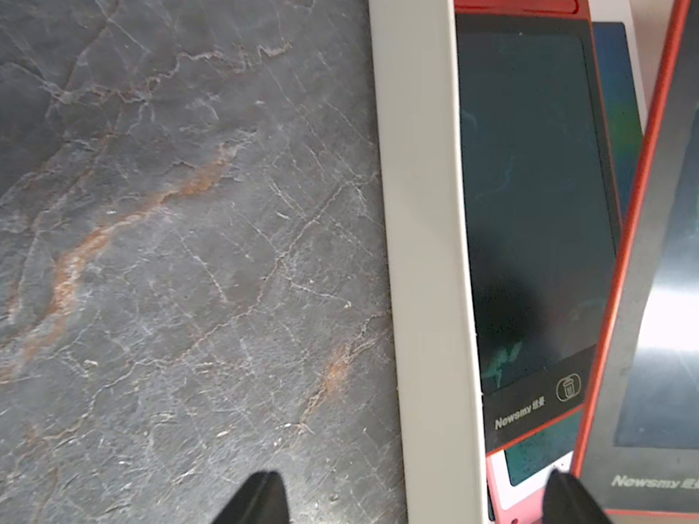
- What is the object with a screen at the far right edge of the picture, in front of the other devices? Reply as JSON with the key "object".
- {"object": "writing tablet"}
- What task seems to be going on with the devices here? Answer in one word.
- Sorting
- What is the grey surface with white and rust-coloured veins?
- A marble-look surface
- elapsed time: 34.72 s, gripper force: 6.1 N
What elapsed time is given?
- 34.72 s
- distance the red tablet @ (526, 207) and point (532, 393)
A rough figure will do.
- 4 inches
